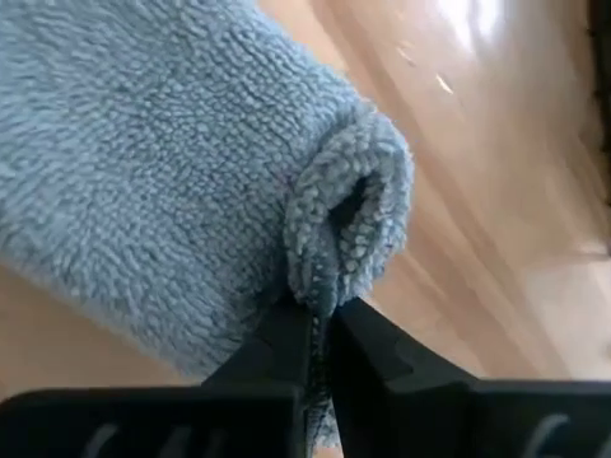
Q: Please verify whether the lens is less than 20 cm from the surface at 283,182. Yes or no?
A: yes
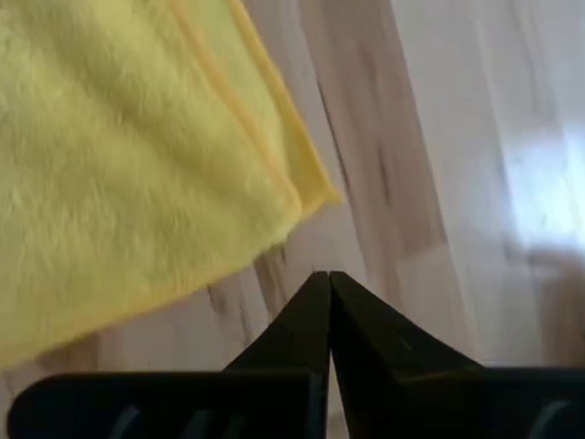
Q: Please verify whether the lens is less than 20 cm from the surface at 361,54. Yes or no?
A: yes
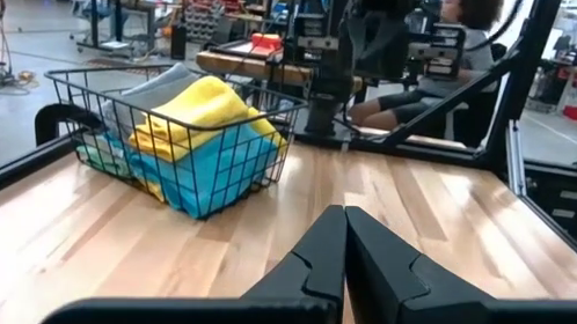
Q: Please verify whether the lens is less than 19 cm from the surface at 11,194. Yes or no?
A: no
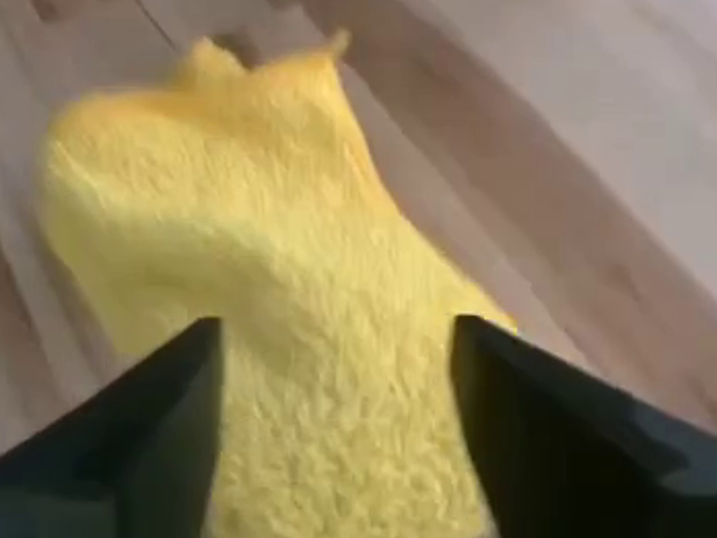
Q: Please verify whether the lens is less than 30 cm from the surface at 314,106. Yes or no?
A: yes
